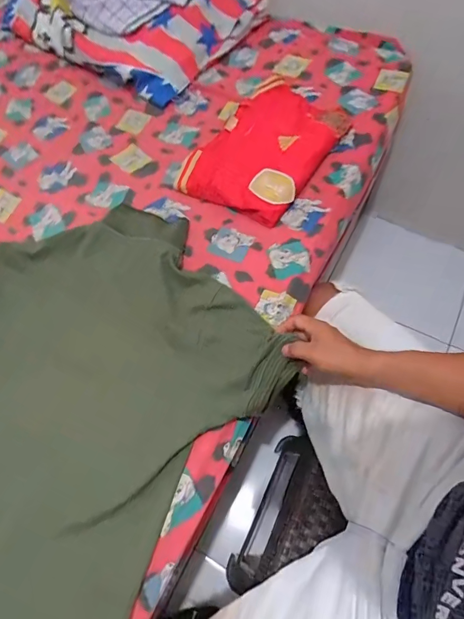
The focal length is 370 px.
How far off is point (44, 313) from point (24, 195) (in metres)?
0.260

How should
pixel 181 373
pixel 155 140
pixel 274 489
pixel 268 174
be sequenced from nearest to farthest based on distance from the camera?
pixel 181 373, pixel 268 174, pixel 155 140, pixel 274 489

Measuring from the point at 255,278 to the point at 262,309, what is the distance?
0.054 meters

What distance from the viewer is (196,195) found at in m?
0.680

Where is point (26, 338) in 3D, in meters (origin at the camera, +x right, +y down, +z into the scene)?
(-0.332, 0.046, 0.603)

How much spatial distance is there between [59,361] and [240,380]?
299mm

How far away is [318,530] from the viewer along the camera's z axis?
507 millimetres

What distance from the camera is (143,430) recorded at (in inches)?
21.29

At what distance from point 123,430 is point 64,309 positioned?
8.69 inches

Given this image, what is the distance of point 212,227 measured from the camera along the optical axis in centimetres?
66.6

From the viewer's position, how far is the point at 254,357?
0.544 metres

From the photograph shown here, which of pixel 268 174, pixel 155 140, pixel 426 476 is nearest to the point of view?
pixel 426 476

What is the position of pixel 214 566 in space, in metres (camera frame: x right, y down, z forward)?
(-0.042, 0.614, 0.893)

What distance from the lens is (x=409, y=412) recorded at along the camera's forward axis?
0.469m

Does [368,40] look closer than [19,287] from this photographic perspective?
No

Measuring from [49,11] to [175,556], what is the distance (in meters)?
1.083

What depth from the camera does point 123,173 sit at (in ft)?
2.359

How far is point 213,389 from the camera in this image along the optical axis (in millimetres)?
550

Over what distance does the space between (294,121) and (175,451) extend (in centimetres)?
60.7

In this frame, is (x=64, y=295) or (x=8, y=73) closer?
(x=64, y=295)

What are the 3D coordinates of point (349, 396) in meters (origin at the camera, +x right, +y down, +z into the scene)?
(0.166, 0.122, 0.527)

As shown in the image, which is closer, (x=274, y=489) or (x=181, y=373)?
(x=181, y=373)

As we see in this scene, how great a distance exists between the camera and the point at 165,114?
2.501 feet
